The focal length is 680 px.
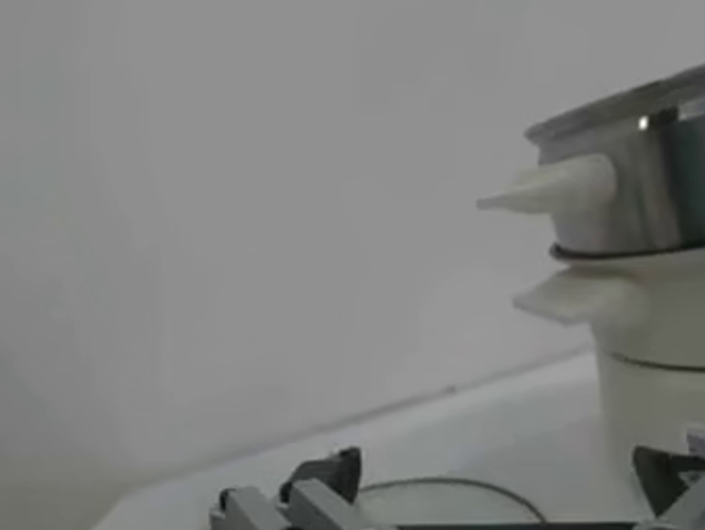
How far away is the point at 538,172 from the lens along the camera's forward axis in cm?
33.1

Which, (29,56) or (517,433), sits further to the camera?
(29,56)

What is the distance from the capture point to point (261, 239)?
692 mm

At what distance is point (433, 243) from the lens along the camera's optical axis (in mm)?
687

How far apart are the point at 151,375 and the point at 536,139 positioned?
488mm

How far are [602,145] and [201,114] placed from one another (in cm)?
46.2

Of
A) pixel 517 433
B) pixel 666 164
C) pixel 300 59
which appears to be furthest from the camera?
pixel 300 59

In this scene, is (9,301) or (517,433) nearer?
(517,433)

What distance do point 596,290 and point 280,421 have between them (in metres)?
0.46

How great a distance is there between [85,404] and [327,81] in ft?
1.30

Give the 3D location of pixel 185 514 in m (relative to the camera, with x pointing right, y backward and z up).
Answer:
(-0.141, -0.600, -0.214)

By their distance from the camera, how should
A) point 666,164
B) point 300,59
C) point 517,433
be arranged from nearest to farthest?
point 666,164, point 517,433, point 300,59

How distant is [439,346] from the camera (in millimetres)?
699

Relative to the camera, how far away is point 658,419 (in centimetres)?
31.8

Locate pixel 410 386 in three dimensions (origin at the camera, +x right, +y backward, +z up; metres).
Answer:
(0.061, -0.704, -0.126)

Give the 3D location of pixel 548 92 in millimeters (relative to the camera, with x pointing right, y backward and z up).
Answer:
(197, -666, 173)

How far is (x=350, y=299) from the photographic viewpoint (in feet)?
2.28

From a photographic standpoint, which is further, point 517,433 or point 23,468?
point 23,468

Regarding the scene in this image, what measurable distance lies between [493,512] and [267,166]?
405mm

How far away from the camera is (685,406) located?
0.30 meters

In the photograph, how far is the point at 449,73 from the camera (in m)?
0.67

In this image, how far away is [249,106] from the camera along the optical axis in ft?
2.23

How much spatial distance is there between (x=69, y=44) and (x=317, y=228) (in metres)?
0.28
